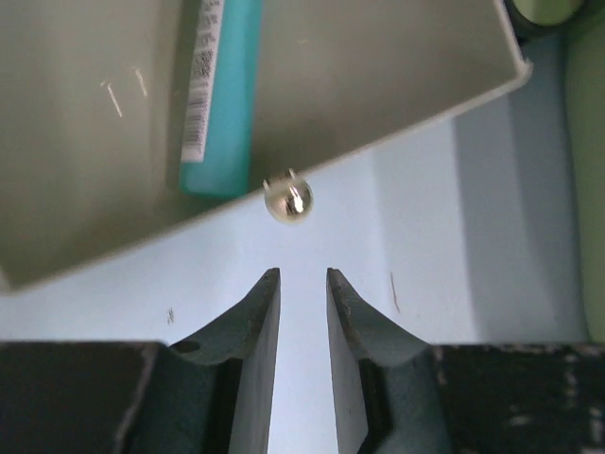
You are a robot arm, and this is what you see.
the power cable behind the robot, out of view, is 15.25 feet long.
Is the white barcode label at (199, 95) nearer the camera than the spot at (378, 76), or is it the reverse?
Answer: the white barcode label
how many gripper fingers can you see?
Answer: two
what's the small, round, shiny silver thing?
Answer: a metal knob
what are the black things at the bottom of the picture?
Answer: gripper fingers
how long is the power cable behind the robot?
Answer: the power cable is 15.25 feet long.
